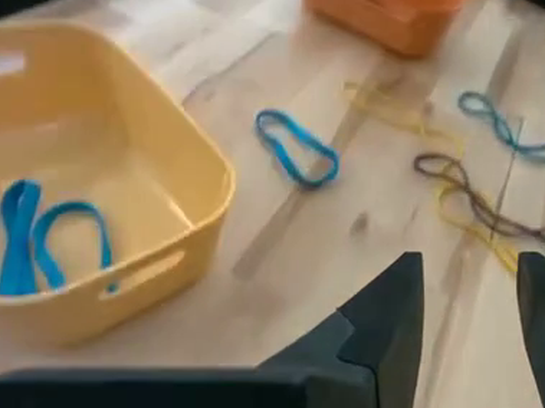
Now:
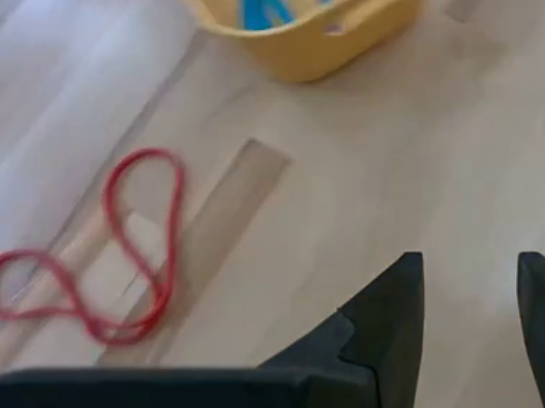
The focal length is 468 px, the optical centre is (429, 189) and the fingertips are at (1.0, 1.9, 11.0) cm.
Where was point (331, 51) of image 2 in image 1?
[100, 314]
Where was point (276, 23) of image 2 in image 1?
[42, 288]
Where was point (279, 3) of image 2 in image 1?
[53, 268]
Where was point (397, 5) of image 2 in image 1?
[181, 267]
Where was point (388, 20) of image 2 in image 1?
[170, 282]
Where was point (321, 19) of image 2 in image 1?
[99, 282]
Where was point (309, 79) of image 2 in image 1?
[71, 342]
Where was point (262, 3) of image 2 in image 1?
[30, 268]
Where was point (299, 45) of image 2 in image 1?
[65, 309]
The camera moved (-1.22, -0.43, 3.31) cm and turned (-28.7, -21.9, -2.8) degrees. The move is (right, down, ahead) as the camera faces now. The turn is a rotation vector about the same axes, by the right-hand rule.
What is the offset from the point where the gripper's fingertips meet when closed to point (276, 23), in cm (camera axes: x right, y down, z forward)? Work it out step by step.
In image 1: (42, 288)
Lens distortion: small, but the shift is too small to rely on once the turn is undone
Estimated depth: about 21.1 cm
Right of the camera: about -7.0 cm
Down from the camera: about -7.6 cm
From the fingertips = (right, down, depth) - fingertips = (-7.0, -7.6, 21.1) - (1.0, 1.9, 11.0) = (-8.0, -9.5, 10.1) cm
Would the fingertips close on that exact spot? no
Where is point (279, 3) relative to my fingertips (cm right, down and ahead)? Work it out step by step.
In image 1: (53, 268)
Lens distortion: small, but the shift is too small to rely on once the turn is undone
Estimated depth: about 21.4 cm
Right of the camera = (x - centre x) * depth / focal length = (279 - 429) * 21.4 / 468 = -6.9 cm
Down from the camera = (y - centre y) * depth / focal length = (3 - 189) * 21.4 / 468 = -8.5 cm
From the fingertips = (right, down, depth) - fingertips = (-6.9, -8.5, 21.4) - (1.0, 1.9, 11.0) = (-7.9, -10.4, 10.4) cm
Would the fingertips close on that exact spot? no
